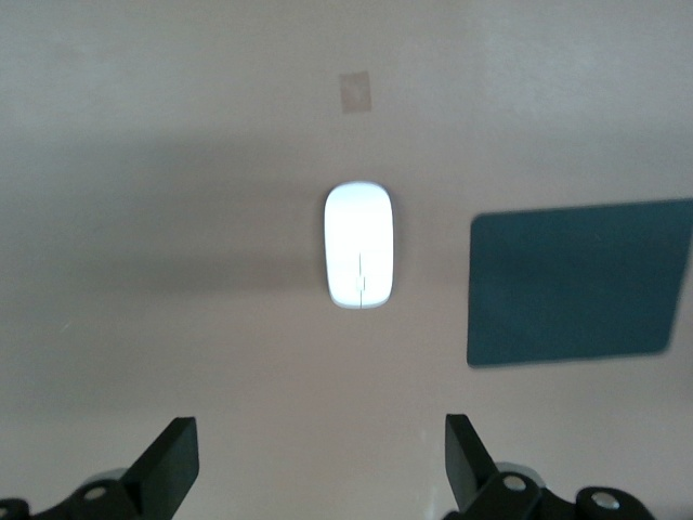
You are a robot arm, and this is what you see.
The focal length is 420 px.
Is the mouse at 358,244 inside 29 cm of the manipulator's finger tips? Write 1 for yes and 0 for no. 1
